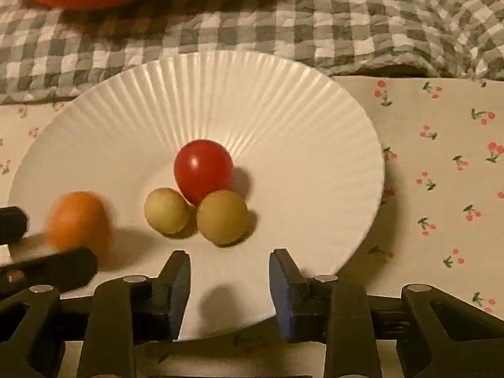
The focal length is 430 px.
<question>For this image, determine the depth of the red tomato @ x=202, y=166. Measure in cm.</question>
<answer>That's 23.3 cm.</answer>
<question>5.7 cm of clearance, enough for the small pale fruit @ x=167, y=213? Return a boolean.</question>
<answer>true</answer>
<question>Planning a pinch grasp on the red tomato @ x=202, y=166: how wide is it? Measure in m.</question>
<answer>0.033 m</answer>
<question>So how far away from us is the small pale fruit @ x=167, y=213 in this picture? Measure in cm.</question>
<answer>The camera is 23.0 cm from the small pale fruit @ x=167, y=213.</answer>
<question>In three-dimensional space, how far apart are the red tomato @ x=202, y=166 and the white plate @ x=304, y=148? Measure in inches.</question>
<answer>I get 2.4 in.</answer>
